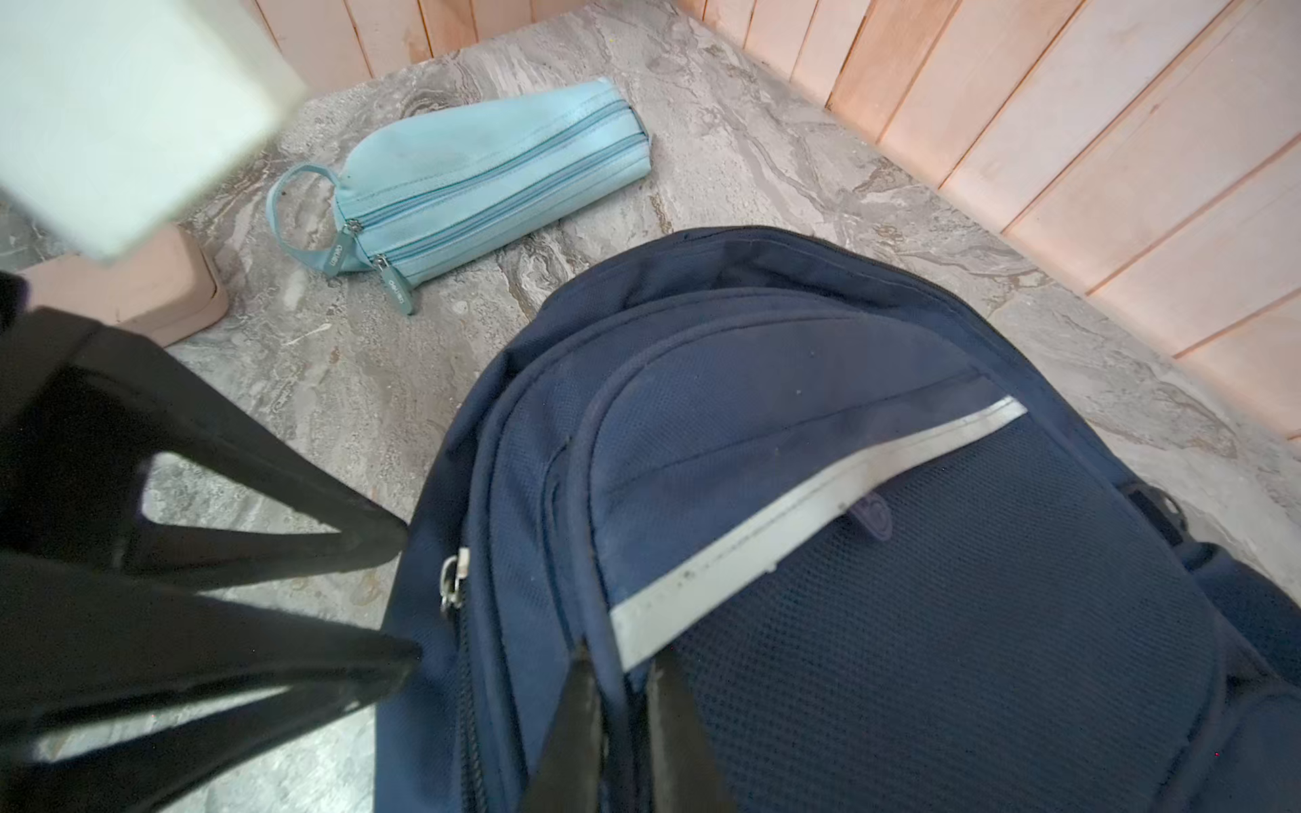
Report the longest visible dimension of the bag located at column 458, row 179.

approximately 9.6 in

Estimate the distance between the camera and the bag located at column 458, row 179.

approximately 11.9 in

